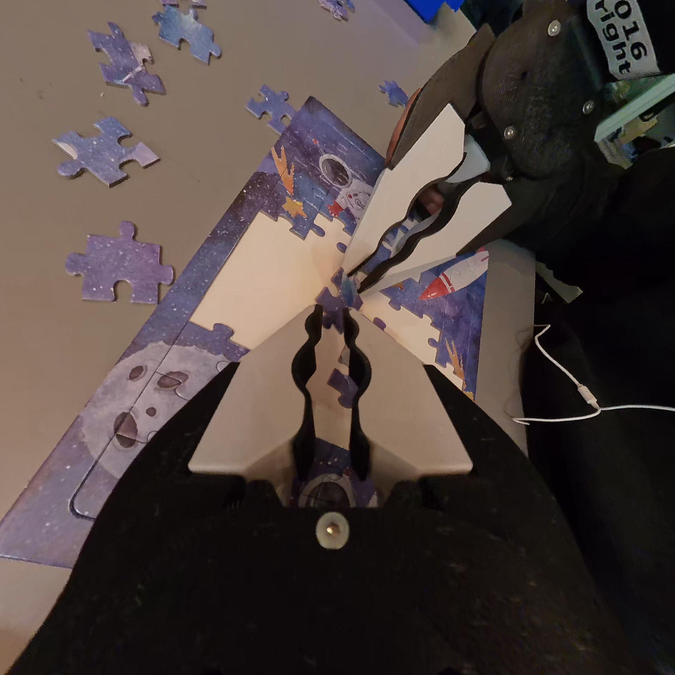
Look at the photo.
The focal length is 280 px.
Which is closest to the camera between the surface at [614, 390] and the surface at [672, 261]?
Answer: The surface at [614, 390] is closer.
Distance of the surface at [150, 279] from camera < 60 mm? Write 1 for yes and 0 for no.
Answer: 0
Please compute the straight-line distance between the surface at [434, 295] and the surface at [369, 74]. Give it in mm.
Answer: About 224 mm apart.
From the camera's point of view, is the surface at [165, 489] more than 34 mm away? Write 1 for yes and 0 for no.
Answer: 1
